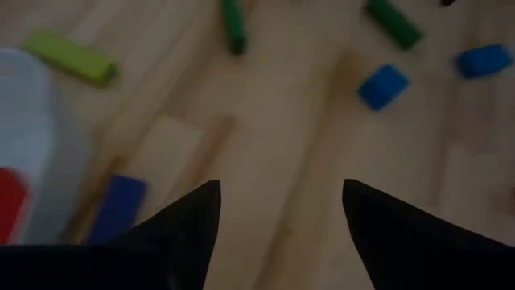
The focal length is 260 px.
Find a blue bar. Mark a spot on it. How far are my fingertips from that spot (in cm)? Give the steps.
Where the fingertips would meet: pixel (283, 193), depth ≈ 11.0 cm
Blue bar: pixel (117, 209), depth ≈ 19.2 cm
Forward = object depth - fingertip depth = 19.2 - 11.0 = 8.2 cm
Right of the fingertips ≈ -11.6 cm
Down from the fingertips ≈ 2.7 cm
Straight-line distance = sqrt(forward^2 + right^2 + down^2) = sqrt(8.2^2 + (-11.6)^2 + 2.7^2) = 14.5 cm
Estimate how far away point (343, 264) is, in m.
0.22
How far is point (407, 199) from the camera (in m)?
0.24
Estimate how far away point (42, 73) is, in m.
0.15
